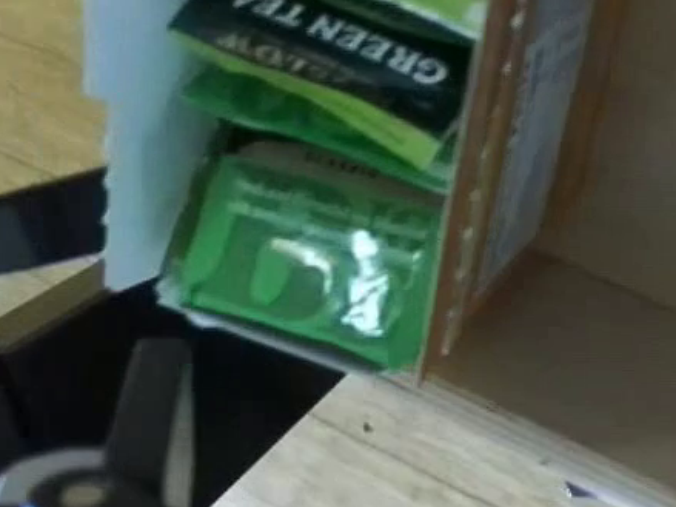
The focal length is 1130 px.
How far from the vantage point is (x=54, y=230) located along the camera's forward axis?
1.16 m

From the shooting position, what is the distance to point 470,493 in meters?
1.09

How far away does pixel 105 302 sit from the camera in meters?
0.41

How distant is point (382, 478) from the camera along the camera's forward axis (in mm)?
1136

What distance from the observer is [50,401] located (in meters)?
0.39

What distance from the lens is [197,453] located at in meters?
0.44

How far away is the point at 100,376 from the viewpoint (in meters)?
0.40

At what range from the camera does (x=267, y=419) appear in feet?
1.57
